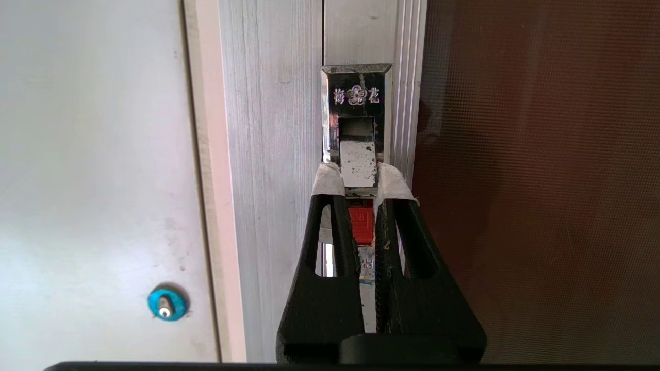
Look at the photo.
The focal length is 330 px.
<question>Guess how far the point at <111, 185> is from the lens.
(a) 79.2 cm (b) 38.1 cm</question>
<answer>b</answer>
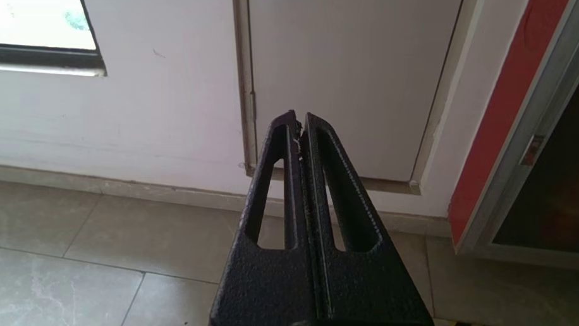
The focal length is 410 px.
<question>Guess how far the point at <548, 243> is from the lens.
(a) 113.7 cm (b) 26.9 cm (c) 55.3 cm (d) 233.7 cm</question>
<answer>a</answer>
